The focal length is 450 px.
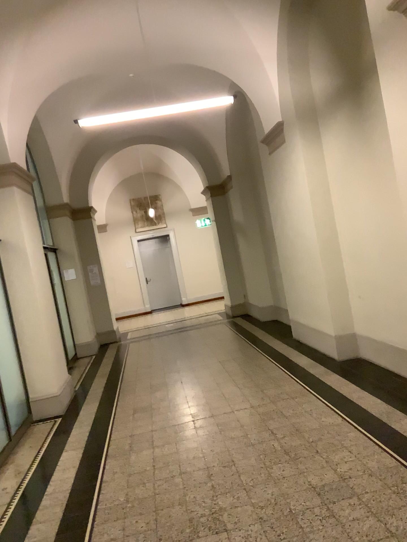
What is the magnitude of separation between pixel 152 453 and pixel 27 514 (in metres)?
1.01

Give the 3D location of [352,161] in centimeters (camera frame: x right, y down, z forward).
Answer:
(152, -106, 460)

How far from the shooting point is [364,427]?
3.49 meters

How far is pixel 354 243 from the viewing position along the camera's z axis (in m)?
4.84

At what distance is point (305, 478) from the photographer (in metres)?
2.93

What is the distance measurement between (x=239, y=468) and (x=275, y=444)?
394 millimetres

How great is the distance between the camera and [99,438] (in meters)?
4.25

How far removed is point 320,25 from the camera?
4547mm

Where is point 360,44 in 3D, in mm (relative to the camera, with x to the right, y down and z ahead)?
(1398, -1956, 4004)

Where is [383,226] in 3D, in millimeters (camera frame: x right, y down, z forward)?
(1737, -370, 4336)

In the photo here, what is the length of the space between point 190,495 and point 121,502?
0.49m

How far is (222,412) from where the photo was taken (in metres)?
4.34

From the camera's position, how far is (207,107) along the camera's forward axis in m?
4.34

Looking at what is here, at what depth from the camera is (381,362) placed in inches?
190

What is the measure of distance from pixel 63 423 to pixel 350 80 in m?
4.58

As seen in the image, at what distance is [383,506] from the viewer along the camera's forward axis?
8.30 feet
